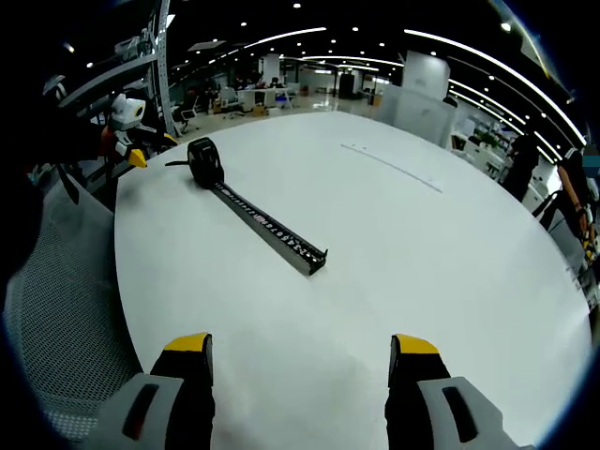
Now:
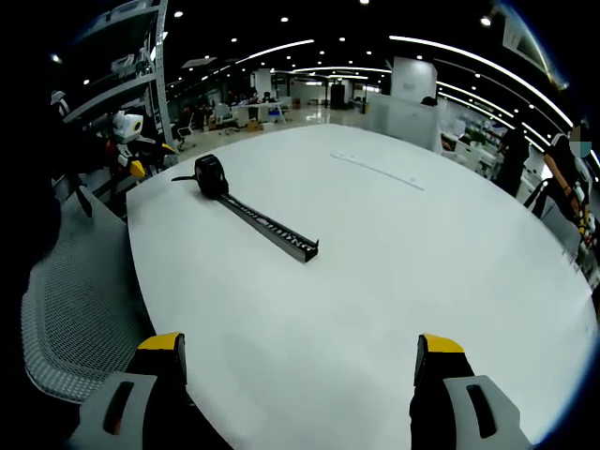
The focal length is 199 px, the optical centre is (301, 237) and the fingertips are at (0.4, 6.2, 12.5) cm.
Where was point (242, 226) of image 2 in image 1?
[237, 223]
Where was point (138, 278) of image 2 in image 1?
[121, 284]
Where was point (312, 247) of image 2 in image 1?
[319, 258]
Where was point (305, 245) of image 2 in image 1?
[310, 254]
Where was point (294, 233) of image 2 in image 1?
[298, 238]
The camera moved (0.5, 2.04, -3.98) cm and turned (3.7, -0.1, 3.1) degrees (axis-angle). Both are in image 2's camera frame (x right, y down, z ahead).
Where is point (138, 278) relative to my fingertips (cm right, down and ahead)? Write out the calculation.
Same point in image 1: (121, 284)
Lens distortion: too large to triangulate
Estimated depth: about 21.3 cm
Right of the camera: about -23.9 cm
Down from the camera: about 6.1 cm
Offset = (right, down, depth) - fingertips = (-23.9, 6.1, 21.3) - (0.4, 6.2, 12.5) = (-24.3, -0.1, 8.8) cm
Would the fingertips close on that exact spot? no
